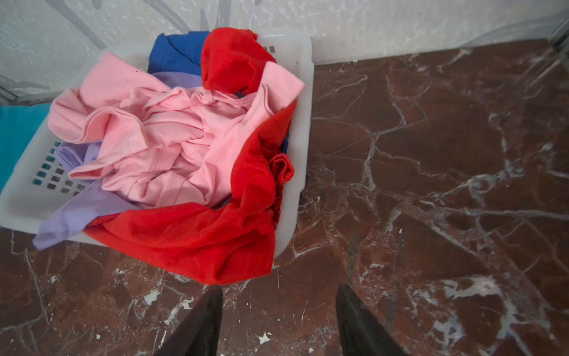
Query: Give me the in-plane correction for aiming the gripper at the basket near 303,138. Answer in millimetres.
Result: right 26, up 34
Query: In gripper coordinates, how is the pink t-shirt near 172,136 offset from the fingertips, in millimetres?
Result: left 111, up 29, forward 152
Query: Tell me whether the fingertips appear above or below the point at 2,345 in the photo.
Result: above
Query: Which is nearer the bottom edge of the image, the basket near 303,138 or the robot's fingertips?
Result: the robot's fingertips
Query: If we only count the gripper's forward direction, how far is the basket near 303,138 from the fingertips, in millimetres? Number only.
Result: 122
